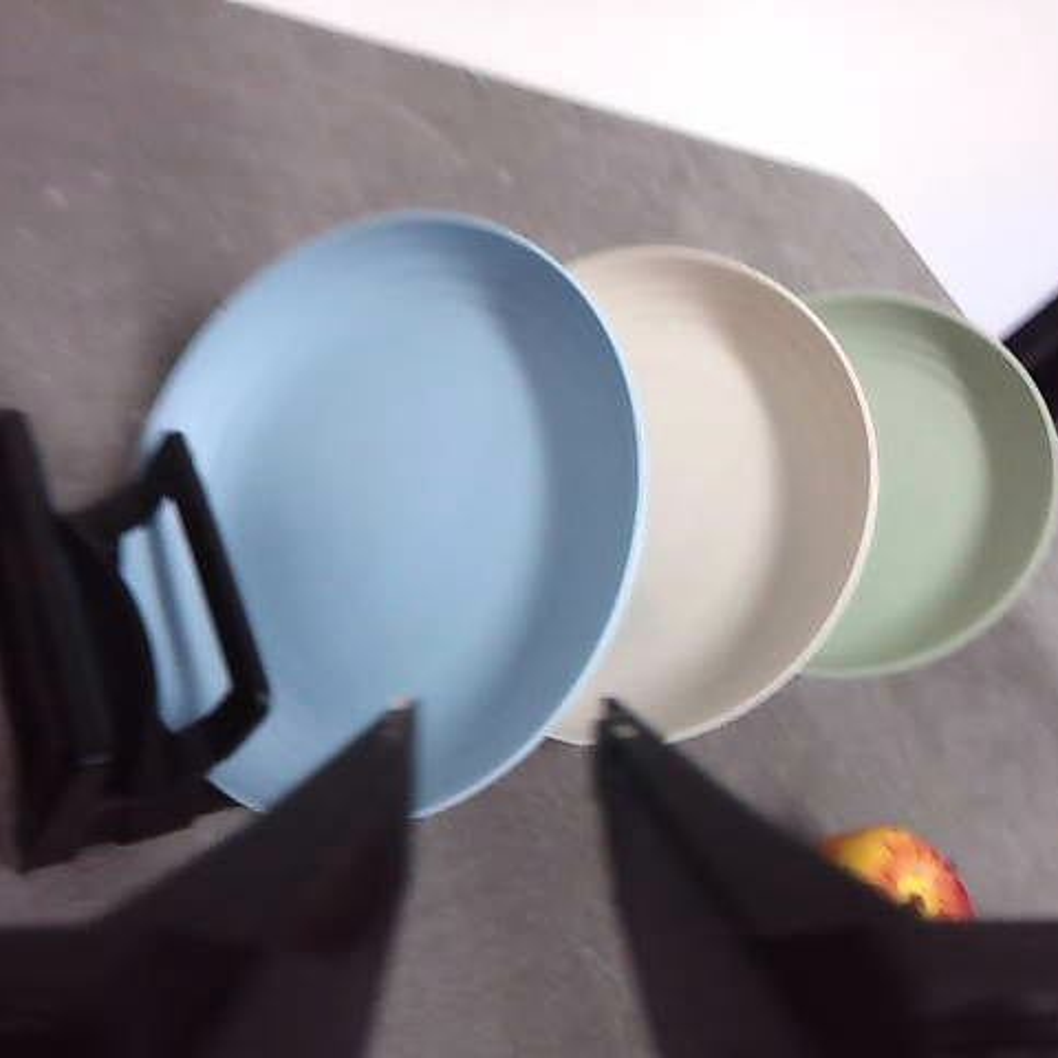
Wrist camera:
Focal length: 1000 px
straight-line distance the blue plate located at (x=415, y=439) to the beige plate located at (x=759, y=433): 14.0 cm
